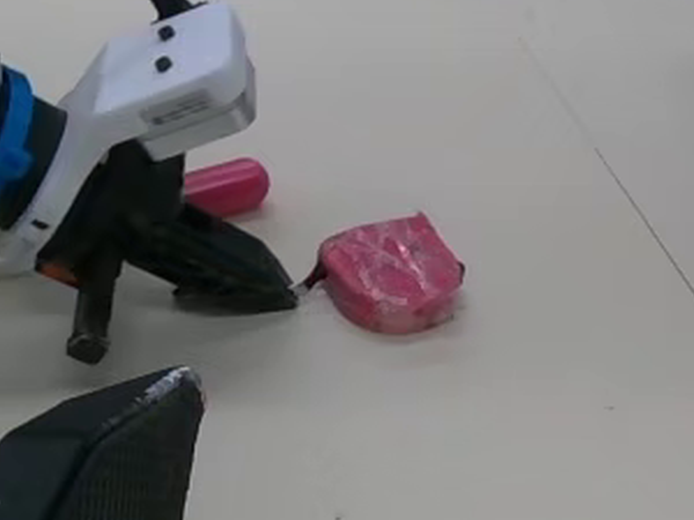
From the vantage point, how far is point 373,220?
447mm

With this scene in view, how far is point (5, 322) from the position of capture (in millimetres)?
367

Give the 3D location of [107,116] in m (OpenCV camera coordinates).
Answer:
(-0.076, -0.045, 0.304)

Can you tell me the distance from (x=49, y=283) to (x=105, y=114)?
0.363ft

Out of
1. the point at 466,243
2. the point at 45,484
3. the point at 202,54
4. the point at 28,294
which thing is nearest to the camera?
the point at 45,484

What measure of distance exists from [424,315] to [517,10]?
36.2 centimetres

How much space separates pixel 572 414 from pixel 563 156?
0.202m

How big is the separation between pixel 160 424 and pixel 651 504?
28.4 cm

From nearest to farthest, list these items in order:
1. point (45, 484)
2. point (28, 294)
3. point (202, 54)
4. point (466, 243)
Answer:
point (45, 484)
point (202, 54)
point (28, 294)
point (466, 243)

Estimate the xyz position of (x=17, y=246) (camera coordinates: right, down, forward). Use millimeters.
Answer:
(-113, -4, 326)

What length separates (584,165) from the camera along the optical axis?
20.27 inches

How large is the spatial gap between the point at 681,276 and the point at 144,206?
10.48 inches

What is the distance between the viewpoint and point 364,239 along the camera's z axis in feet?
1.323

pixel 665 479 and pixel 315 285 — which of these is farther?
pixel 315 285

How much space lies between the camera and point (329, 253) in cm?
39.7

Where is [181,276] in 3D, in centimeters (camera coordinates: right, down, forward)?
(-6.4, 0.7, 36.3)

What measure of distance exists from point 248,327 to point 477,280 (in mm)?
110

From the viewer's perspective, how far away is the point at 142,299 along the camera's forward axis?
1.268ft

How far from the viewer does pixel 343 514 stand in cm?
31.3

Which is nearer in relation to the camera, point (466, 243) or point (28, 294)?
point (28, 294)

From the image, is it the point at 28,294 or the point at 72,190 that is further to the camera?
the point at 28,294

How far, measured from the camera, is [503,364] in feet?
1.248

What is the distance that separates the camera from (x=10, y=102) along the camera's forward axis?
313 millimetres
